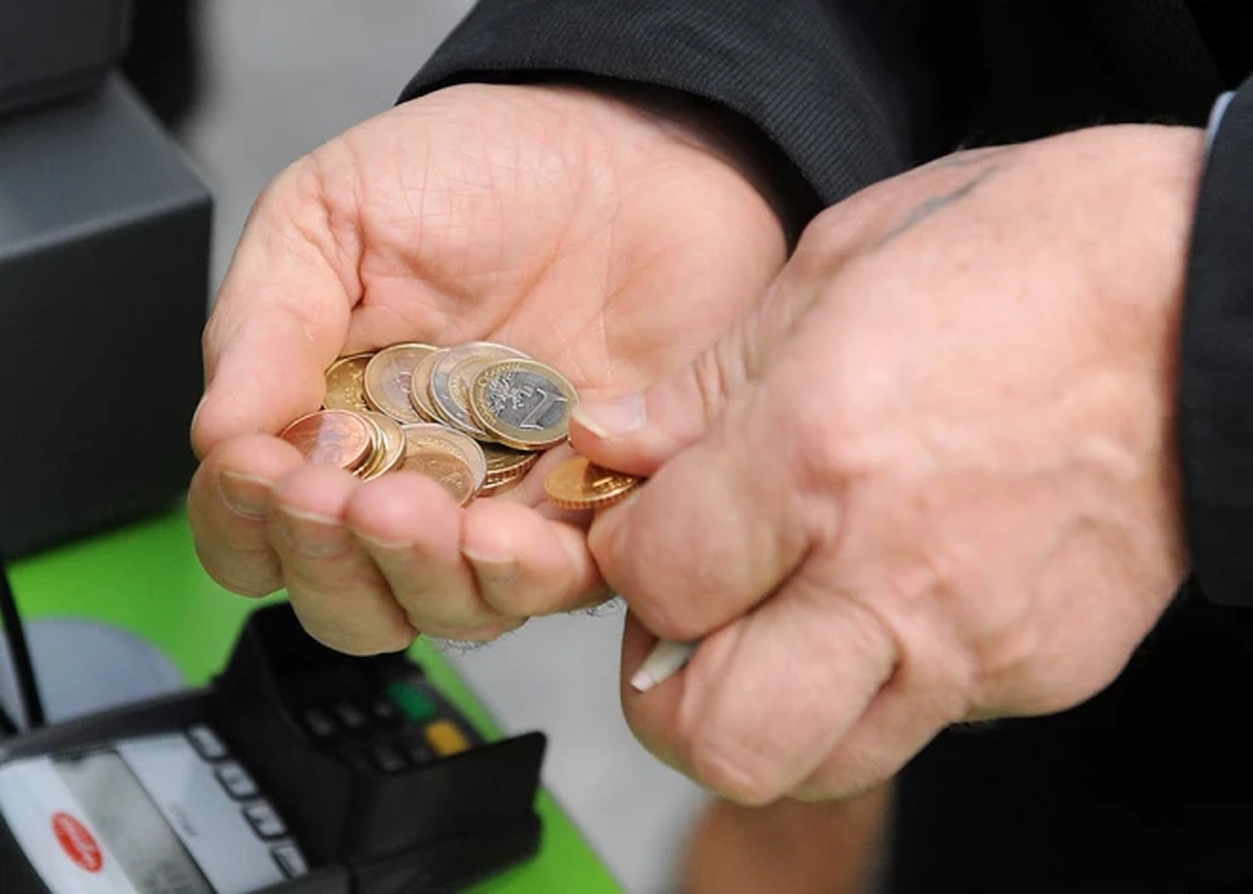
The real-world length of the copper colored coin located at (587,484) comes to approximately 1.9 cm.
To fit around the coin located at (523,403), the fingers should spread 2.3 cm.
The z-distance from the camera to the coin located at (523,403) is 52.6 cm.
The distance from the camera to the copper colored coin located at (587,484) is 47.4 cm.
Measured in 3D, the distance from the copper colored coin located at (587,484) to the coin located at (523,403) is 5.6 cm.
